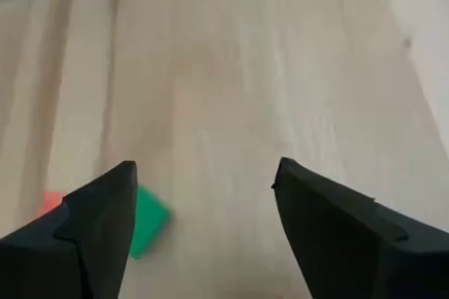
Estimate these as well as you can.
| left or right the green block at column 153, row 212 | left |
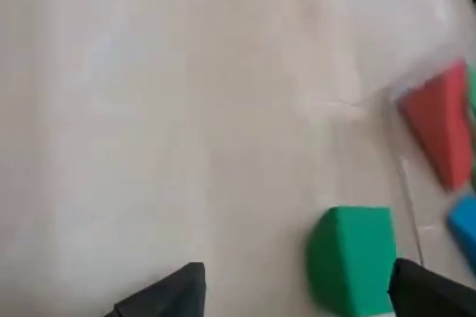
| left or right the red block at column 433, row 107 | right |
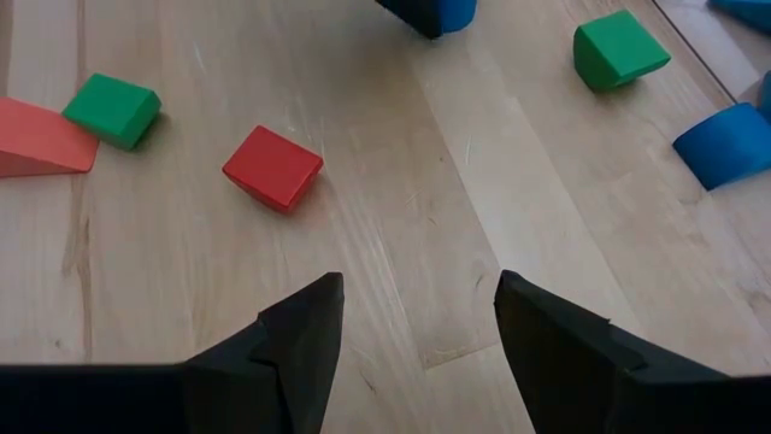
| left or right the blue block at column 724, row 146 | right |
